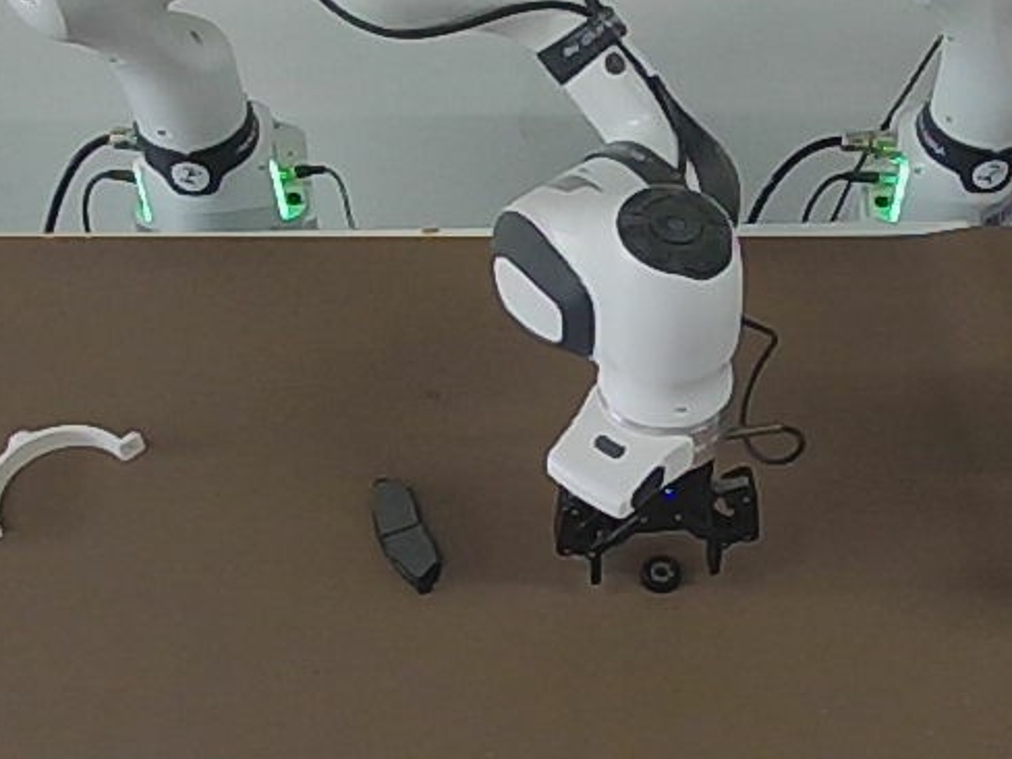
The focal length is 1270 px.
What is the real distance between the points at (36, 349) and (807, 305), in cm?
70.8
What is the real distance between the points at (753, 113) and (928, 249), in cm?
76.7
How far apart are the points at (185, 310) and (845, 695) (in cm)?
68.9
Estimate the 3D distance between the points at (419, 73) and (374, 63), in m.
0.066
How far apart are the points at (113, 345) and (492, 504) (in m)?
0.390
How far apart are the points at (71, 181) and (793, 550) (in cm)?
92.8
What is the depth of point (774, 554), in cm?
103.3
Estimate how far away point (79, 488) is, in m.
1.056
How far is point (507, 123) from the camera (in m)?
1.922
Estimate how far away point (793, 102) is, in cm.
191.5
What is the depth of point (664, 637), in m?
0.988
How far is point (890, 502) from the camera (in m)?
1.067
